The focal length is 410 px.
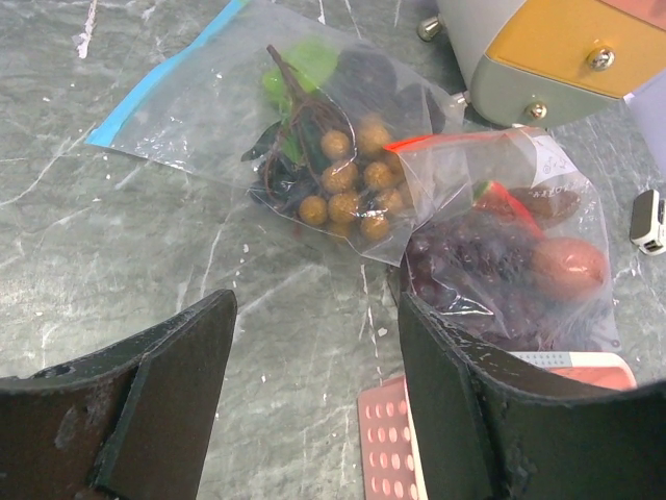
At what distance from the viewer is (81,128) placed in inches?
11.71

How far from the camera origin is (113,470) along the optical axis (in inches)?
2.92

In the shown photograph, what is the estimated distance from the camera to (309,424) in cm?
28.2

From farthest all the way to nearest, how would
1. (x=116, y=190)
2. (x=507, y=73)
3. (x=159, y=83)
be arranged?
(x=507, y=73) > (x=159, y=83) > (x=116, y=190)

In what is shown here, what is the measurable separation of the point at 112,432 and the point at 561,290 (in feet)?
1.113

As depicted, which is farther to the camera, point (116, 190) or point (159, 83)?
point (159, 83)

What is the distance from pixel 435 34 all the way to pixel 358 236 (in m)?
0.367

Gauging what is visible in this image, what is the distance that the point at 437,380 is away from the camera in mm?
104

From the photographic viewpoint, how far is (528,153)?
1.037 feet

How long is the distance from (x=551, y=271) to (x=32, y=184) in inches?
15.40

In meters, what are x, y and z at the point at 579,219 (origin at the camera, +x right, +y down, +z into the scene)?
(0.216, -0.029, 0.353)

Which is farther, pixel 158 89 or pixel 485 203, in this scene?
pixel 485 203

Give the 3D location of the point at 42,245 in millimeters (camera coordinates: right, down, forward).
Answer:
(-185, -5, 257)

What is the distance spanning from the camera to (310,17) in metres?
0.455

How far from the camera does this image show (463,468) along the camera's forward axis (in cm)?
8.4

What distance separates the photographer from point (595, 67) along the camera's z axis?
0.403 m

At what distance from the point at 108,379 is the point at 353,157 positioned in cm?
24.8

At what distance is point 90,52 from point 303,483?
0.364 meters

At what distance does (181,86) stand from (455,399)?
12.65 inches

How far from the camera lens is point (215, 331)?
0.132 meters

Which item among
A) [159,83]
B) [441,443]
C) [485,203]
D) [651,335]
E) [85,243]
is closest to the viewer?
[441,443]

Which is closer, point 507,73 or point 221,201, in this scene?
point 221,201

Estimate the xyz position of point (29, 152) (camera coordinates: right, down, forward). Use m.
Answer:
(-0.207, -0.069, 0.276)
